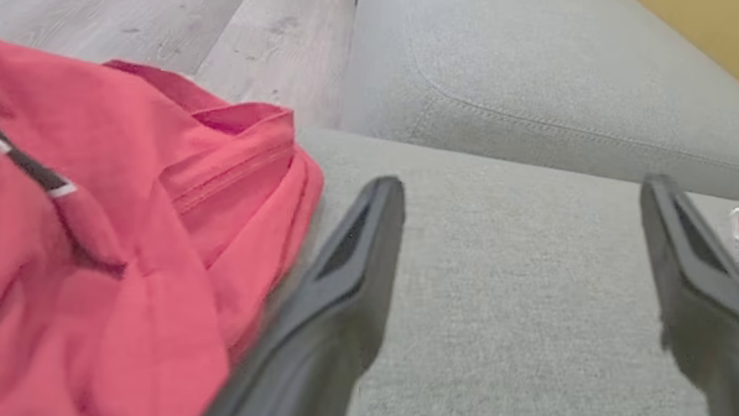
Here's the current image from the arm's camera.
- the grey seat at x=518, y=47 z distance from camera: 63 cm.
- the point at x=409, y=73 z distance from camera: 59 cm.
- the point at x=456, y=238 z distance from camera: 28 cm.
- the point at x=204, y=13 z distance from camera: 143 cm.
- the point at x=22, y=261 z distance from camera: 19 cm.
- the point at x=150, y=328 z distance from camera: 18 cm.
